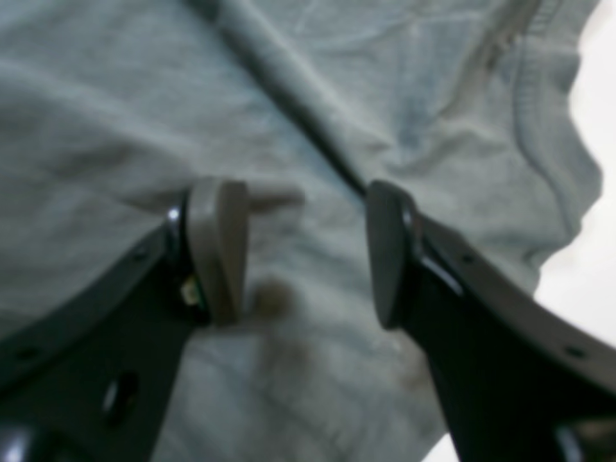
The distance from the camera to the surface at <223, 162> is 15 cm.
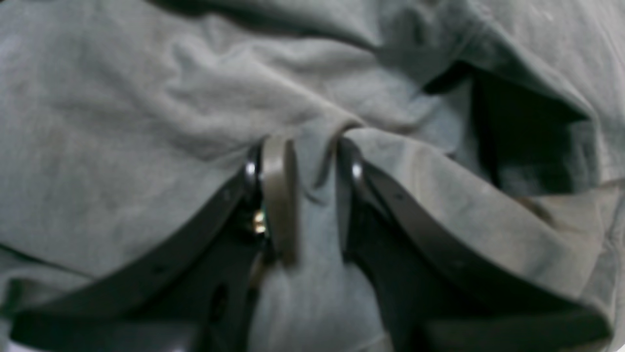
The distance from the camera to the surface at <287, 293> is 10 cm.
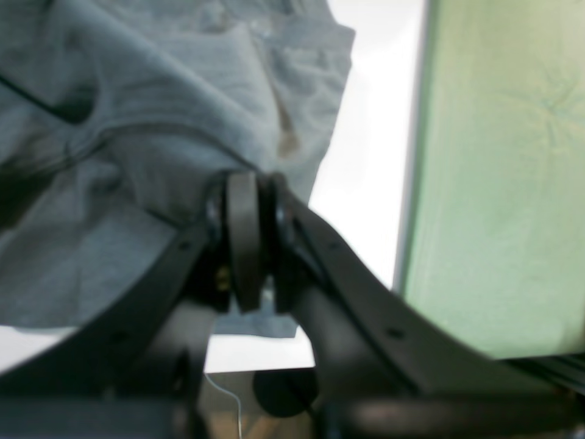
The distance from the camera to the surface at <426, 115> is 26 cm.
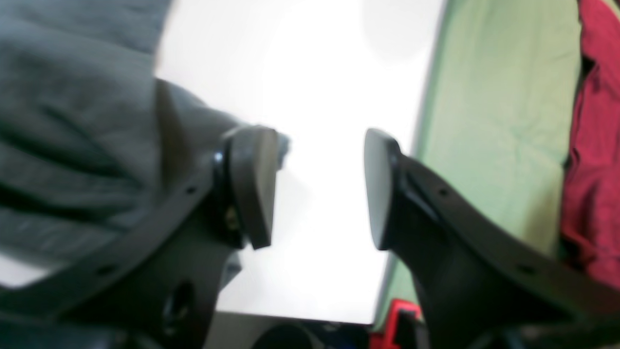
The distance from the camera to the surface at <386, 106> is 25 cm.
